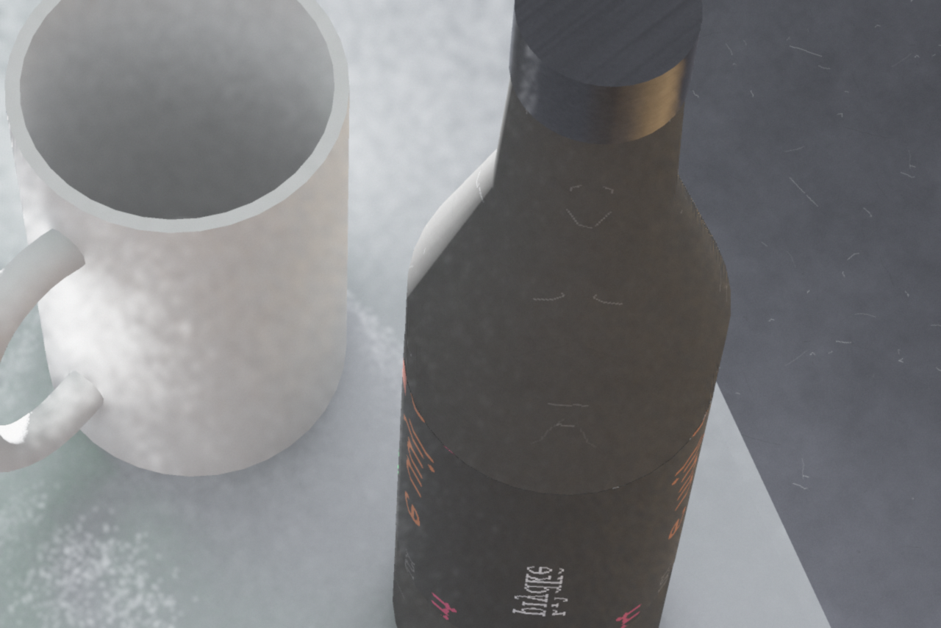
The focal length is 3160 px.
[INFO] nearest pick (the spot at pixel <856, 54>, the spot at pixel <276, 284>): the spot at pixel <276, 284>
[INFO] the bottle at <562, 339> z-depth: 55 cm
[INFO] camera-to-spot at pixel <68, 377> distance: 69 cm
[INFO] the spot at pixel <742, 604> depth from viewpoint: 70 cm
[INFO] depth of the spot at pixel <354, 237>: 75 cm
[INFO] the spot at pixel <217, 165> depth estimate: 72 cm
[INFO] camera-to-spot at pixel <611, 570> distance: 62 cm
